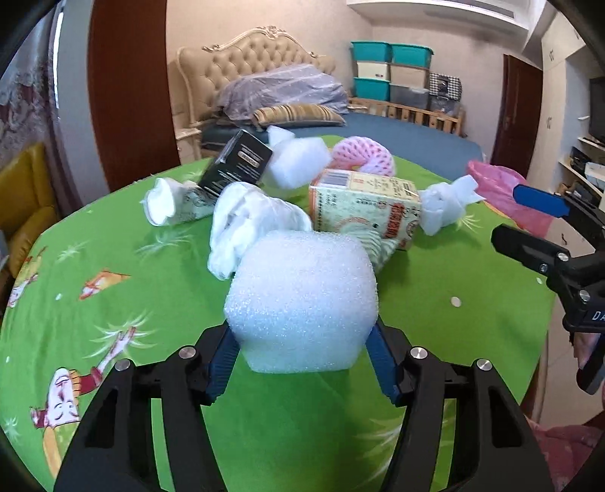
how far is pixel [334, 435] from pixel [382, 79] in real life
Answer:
365.1 centimeters
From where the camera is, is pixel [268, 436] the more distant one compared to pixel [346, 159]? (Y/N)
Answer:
N
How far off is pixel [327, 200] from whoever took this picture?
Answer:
Close to 19.6 centimeters.
